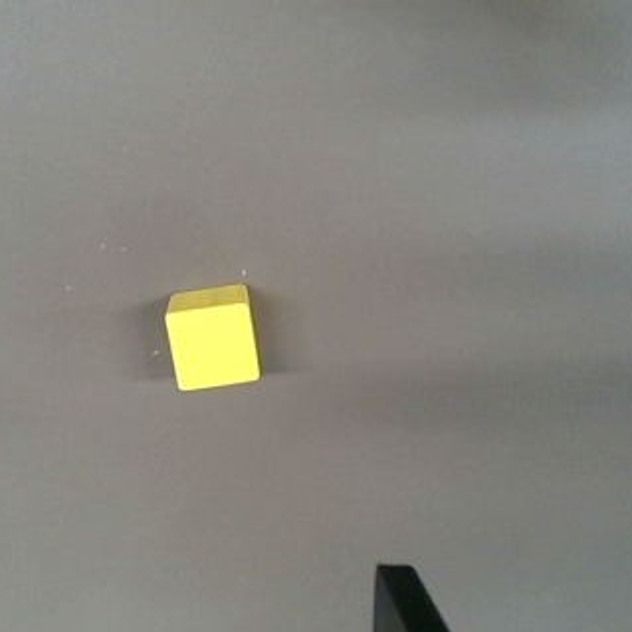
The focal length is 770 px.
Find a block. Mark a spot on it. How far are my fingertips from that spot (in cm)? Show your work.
Where the fingertips would meet: pixel (156, 583), depth: about 16.4 cm
Block: pixel (214, 341), depth: about 44.9 cm
Forward = object depth - fingertip depth = 44.9 - 16.4 = 28.5 cm
Right of the fingertips: about 1.5 cm
Down from the fingertips: about -3.8 cm
Distance = sqrt(forward^2 + right^2 + down^2) = sqrt(28.5^2 + 1.5^2 + (-3.8)^2) = 28.8 cm
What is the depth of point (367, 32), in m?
0.452
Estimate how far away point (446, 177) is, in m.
0.474
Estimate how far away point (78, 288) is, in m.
0.496
